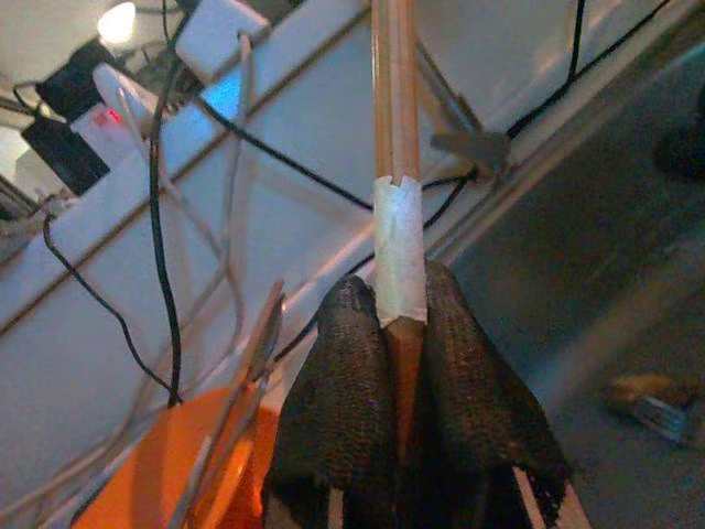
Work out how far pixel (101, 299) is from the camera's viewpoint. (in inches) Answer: 16.4
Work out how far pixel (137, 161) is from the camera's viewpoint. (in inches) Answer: 15.3
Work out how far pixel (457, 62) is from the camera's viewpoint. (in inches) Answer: 18.4
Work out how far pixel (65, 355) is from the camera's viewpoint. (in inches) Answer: 16.6
